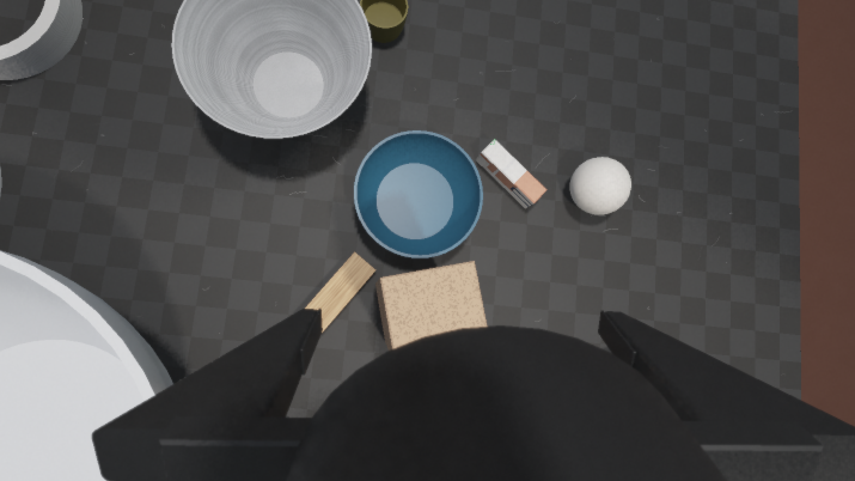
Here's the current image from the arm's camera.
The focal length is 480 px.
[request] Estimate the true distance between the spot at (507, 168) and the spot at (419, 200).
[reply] about 6.4 centimetres
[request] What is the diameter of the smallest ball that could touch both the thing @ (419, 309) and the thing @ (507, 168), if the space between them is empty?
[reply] about 7.6 centimetres
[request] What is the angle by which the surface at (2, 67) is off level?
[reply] about 90°
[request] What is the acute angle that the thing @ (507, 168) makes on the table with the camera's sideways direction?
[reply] about 44°
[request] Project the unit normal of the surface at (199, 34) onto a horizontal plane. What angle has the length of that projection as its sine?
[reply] about 60°
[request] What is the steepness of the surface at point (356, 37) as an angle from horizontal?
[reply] about 60°
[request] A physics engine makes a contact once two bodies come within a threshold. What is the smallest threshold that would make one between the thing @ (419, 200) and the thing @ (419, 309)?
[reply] about 1.0 centimetres
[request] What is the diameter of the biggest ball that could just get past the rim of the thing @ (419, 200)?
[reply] about 8.0 centimetres
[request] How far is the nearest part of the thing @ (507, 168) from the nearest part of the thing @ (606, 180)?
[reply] about 1.8 centimetres
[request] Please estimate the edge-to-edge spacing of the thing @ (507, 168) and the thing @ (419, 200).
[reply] about 1.4 centimetres
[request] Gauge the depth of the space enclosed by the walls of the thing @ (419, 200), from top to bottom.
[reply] about 2.5 centimetres
